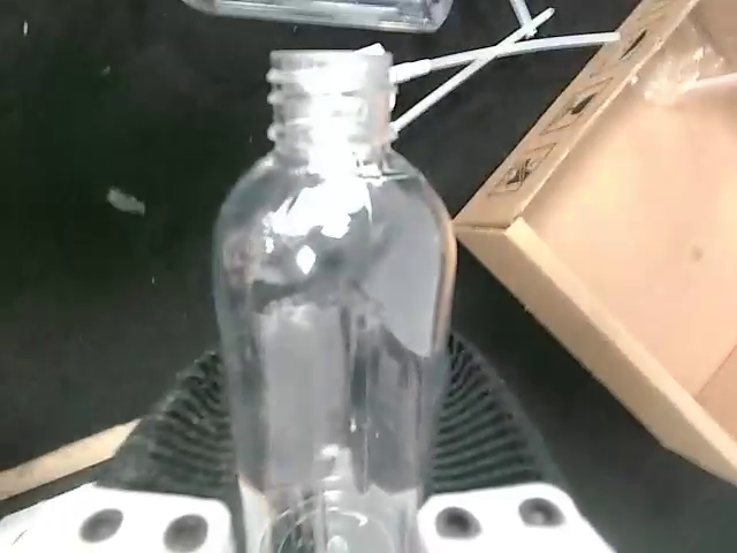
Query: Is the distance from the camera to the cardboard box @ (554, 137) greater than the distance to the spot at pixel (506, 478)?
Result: yes
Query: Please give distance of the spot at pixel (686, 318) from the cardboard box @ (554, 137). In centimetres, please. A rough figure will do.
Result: 12 centimetres
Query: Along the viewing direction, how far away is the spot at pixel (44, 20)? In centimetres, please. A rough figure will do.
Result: 18 centimetres
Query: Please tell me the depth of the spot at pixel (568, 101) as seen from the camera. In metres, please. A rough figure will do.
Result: 0.20 metres
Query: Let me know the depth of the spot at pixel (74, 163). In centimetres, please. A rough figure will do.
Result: 19 centimetres
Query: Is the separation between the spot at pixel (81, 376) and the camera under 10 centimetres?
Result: no
